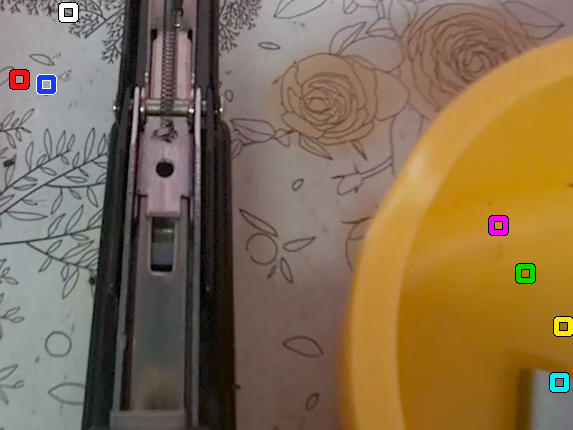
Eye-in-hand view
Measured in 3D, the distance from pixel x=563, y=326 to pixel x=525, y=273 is 0.013 meters.
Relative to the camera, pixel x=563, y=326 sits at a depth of 0.153 meters.
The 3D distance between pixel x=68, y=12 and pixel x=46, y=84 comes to 0.023 meters.
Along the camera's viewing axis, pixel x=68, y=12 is 0.156 meters out.
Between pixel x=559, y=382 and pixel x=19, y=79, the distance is 0.148 meters.
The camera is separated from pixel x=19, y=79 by 0.149 meters.
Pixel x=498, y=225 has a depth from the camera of 0.154 meters.
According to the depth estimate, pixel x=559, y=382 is 0.143 meters from the camera.
